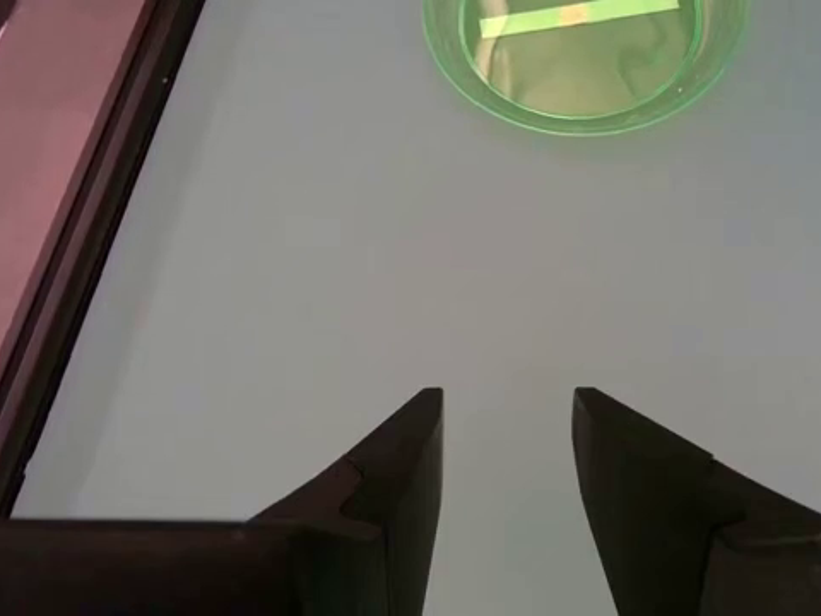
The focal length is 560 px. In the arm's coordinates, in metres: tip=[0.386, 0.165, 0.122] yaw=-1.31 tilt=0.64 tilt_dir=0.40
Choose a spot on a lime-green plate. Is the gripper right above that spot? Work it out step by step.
Lime-green plate: pixel (582, 62)
Where the gripper would land: (511, 446)
Offset right in the image ≈ 0.039 m
Offset up in the image ≈ 0.182 m
Image right, in the arm's axes = (cos(yaw), sin(yaw)) = (cos(-1.31), sin(-1.31)) = (0.258, -0.966)
Image up, in the arm's axes = (-sin(yaw), cos(yaw)) = (0.966, 0.258)
Move = offset right × image right + offset up × image up = 0.039 × (0.258, -0.966) + 0.182 × (0.966, 0.258) = (0.186, 0.009) m
Target = tip + move = (0.386, 0.165) + (0.186, 0.009) = (0.572, 0.174) m
Distance to move = √(0.186² + 0.009²) = 0.186 m
Lined up (within 0.02 m)? 0.186 ≥ 0.02, so no
